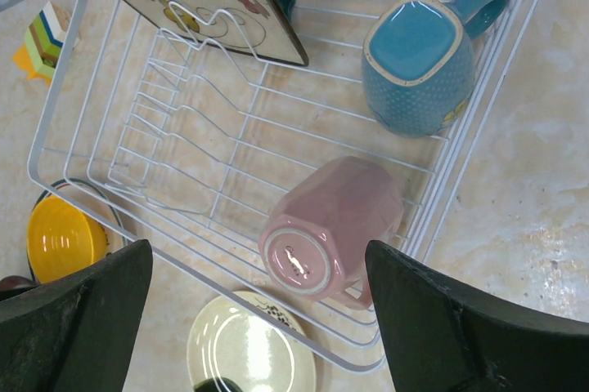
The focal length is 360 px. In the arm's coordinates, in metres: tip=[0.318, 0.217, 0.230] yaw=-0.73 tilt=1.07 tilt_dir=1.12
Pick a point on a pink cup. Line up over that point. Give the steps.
Pink cup: pixel (334, 224)
Going straight down, the gripper lands at: (314, 247)
Error right in the picture ~ 0.011 m
Error up in the picture ~ 0.014 m
Picture right, in the arm's axes = (cos(yaw), sin(yaw)) = (cos(-0.73), sin(-0.73)) = (0.745, -0.667)
Picture up, in the arm's axes = (-sin(yaw), cos(yaw)) = (0.667, 0.745)
Move = error right * picture right + error up * picture up = 0.011 * (0.745, -0.667) + 0.014 * (0.667, 0.745) = (0.018, 0.003) m
New position = tip + move = (0.318, 0.217) + (0.018, 0.003) = (0.336, 0.220) m
Distance to move = sqrt(0.018**2 + 0.003**2) = 0.018 m
Already lined up (within 0.02 m)? 0.018 < 0.02, so yes
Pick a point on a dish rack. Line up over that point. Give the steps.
Dish rack: pixel (191, 139)
Going straight down, the gripper lands at: (314, 247)
Error right in the picture ~ -0.201 m
Error up in the picture ~ 0.130 m
Picture right, in the arm's axes = (cos(yaw), sin(yaw)) = (cos(-0.73), sin(-0.73)) = (0.745, -0.667)
Picture up, in the arm's axes = (-sin(yaw), cos(yaw)) = (0.667, 0.745)
Move = error right * picture right + error up * picture up = -0.201 * (0.745, -0.667) + 0.130 * (0.667, 0.745) = (-0.063, 0.231) m
New position = tip + move = (0.318, 0.217) + (-0.063, 0.231) = (0.255, 0.448) m
Distance to move = sqrt((-0.063)**2 + 0.231**2) = 0.239 m
Already lined up (within 0.02 m)? 0.239 >= 0.02, so no
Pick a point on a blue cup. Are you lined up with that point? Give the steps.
Blue cup: pixel (412, 65)
Going straight down, the gripper lands at: (314, 247)
Error right in the picture ~ 0.060 m
Error up in the picture ~ 0.106 m
Picture right, in the arm's axes = (cos(yaw), sin(yaw)) = (cos(-0.73), sin(-0.73)) = (0.745, -0.667)
Picture up, in the arm's axes = (-sin(yaw), cos(yaw)) = (0.667, 0.745)
Move = error right * picture right + error up * picture up = 0.060 * (0.745, -0.667) + 0.106 * (0.667, 0.745) = (0.115, 0.039) m
New position = tip + move = (0.318, 0.217) + (0.115, 0.039) = (0.433, 0.256) m
Distance to move = sqrt(0.115**2 + 0.039**2) = 0.121 m
Lined up (within 0.02 m)? 0.121 >= 0.02, so no
